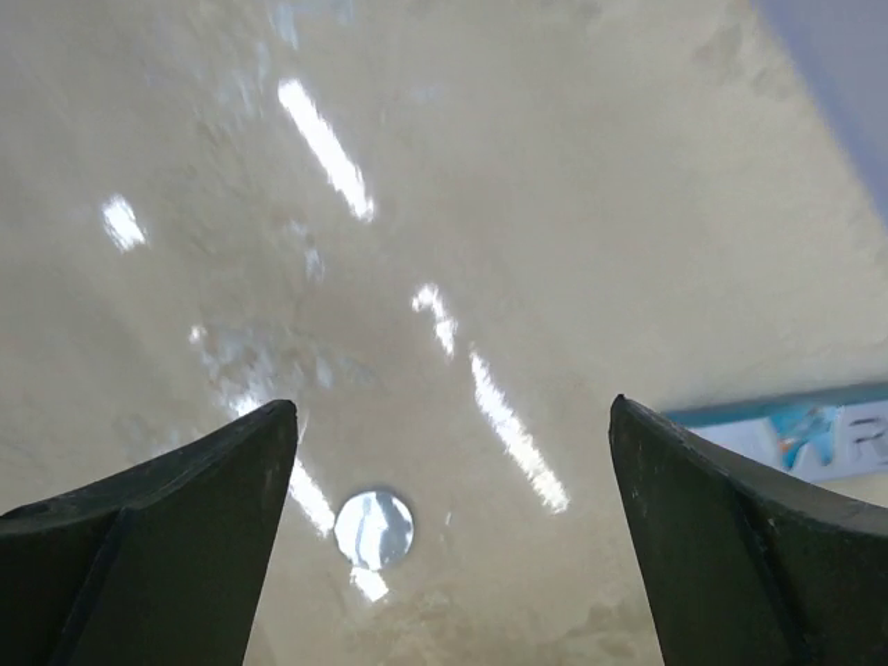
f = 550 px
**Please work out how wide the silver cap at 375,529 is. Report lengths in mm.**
54 mm

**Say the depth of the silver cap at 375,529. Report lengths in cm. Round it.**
37 cm

